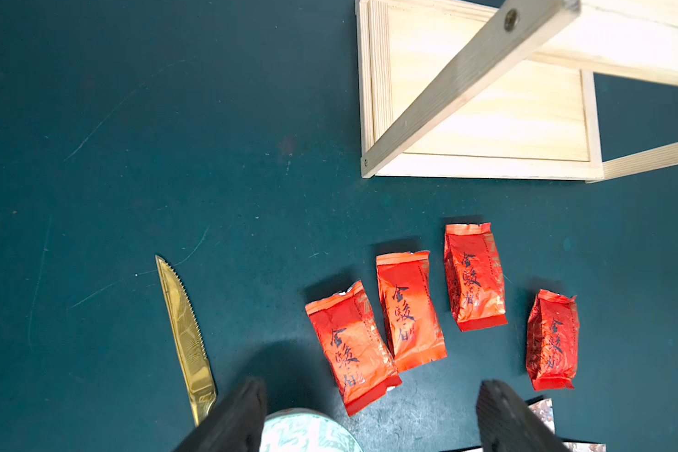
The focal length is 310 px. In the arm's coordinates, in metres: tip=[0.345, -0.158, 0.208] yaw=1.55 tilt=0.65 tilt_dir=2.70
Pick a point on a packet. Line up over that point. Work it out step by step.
Packet: pixel (342, 315)
Spot straight below the gripper: (310, 310)
Gap right in the picture ≈ 0.027 m
Gap up in the picture ≈ -0.004 m
Picture right, in the arm's axes = (cos(yaw), sin(yaw)) = (cos(1.55), sin(1.55)) = (0.021, 1.000)
Picture up, in the arm's axes = (-sin(yaw), cos(yaw)) = (-1.000, 0.021)
Move = gap right × picture right + gap up × picture up = 0.027 × (0.021, 1.000) + (-0.004) × (-1.000, 0.021) = (0.005, 0.027) m
Goal = tip + move = (0.345, -0.158) + (0.005, 0.027) = (0.350, -0.131) m
Length of the move = √(0.005² + 0.027²) = 0.027 m
Already lined up (within 0.02 m)? 0.027 ≥ 0.02, so no
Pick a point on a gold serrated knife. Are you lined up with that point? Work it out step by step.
Gold serrated knife: pixel (186, 330)
Spot straight below the gripper: (310, 310)
Gap right in the picture ≈ -0.098 m
Gap up in the picture ≈ -0.012 m
Picture right, in the arm's axes = (cos(yaw), sin(yaw)) = (cos(1.55), sin(1.55)) = (0.021, 1.000)
Picture up, in the arm's axes = (-sin(yaw), cos(yaw)) = (-1.000, 0.021)
Move = gap right × picture right + gap up × picture up = -0.098 × (0.021, 1.000) + (-0.012) × (-1.000, 0.021) = (0.010, -0.098) m
Goal = tip + move = (0.345, -0.158) + (0.010, -0.098) = (0.355, -0.256) m
Length of the move = √(0.010² + (-0.098)²) = 0.099 m
Lined up (within 0.02 m)? 0.099 ≥ 0.02, so no
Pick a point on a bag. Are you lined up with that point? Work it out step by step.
Bag: pixel (415, 340)
Spot straight below the gripper: (310, 310)
Gap right in the picture ≈ 0.098 m
Gap up in the picture ≈ -0.029 m
Picture right, in the arm's axes = (cos(yaw), sin(yaw)) = (cos(1.55), sin(1.55)) = (0.021, 1.000)
Picture up, in the arm's axes = (-sin(yaw), cos(yaw)) = (-1.000, 0.021)
Move = gap right × picture right + gap up × picture up = 0.098 × (0.021, 1.000) + (-0.029) × (-1.000, 0.021) = (0.031, 0.097) m
Goal = tip + move = (0.345, -0.158) + (0.031, 0.097) = (0.376, -0.061) m
Length of the move = √(0.031² + 0.097²) = 0.102 m
Lined up (within 0.02 m)? 0.102 ≥ 0.02, so no
